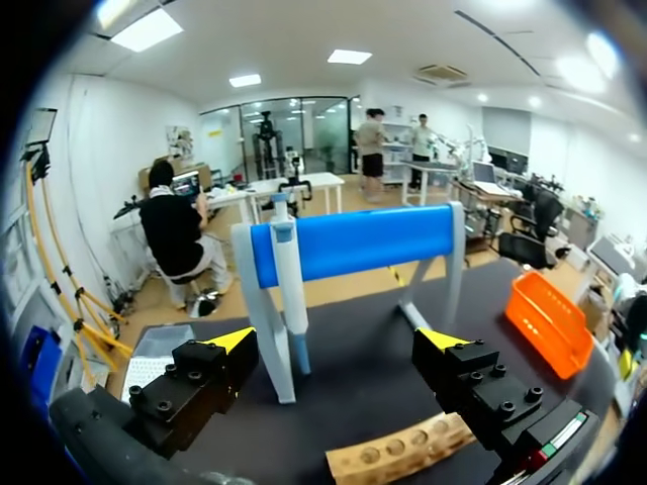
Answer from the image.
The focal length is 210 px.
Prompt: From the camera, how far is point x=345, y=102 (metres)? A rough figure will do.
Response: Around 4.69 m.

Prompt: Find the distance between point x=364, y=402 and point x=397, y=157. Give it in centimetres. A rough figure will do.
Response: Around 471 cm.

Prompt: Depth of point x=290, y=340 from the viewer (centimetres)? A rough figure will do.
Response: Around 40 cm.

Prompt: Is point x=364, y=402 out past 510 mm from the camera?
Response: No.

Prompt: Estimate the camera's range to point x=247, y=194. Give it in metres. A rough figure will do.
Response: Around 1.51 m.

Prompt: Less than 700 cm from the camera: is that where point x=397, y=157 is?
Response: Yes.

